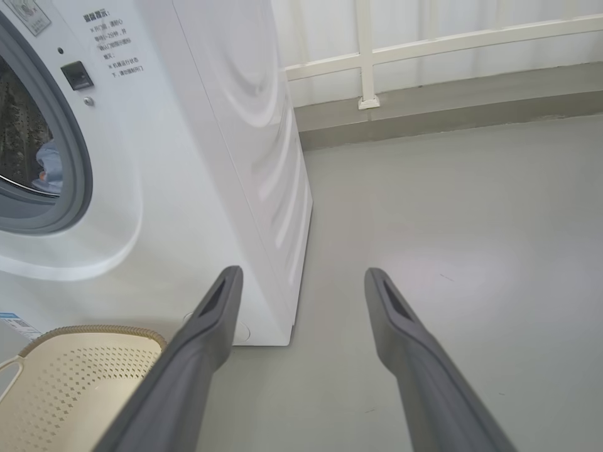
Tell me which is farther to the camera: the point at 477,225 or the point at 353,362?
the point at 477,225

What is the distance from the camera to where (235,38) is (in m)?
0.359

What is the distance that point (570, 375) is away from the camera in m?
0.387

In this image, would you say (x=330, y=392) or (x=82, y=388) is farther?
(x=82, y=388)

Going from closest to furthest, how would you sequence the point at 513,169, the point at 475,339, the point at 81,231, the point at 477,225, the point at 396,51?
the point at 81,231, the point at 475,339, the point at 477,225, the point at 513,169, the point at 396,51

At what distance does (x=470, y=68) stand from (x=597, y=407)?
1.023 m

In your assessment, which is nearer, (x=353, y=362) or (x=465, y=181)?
(x=353, y=362)

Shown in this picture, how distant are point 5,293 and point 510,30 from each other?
53.82 inches

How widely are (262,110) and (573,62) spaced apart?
115.3 centimetres

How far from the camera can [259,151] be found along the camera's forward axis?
0.419m

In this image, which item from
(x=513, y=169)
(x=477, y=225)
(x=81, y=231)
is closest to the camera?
(x=81, y=231)

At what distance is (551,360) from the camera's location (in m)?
0.407

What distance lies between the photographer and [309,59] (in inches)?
38.03

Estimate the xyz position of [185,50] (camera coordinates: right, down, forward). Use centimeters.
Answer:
(-10.0, -15.1, 25.6)

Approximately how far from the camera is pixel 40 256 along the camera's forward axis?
435mm

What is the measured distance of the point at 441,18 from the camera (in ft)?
2.917

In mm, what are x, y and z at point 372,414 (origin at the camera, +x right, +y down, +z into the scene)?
(94, 249, 404)

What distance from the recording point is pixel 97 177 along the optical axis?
1.077 feet

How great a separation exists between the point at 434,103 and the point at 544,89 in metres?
0.301

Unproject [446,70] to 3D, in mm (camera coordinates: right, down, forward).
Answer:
(491, -526, 1029)

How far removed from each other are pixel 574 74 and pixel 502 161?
463 millimetres

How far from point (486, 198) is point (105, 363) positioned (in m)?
0.822

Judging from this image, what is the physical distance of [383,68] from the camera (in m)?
1.035
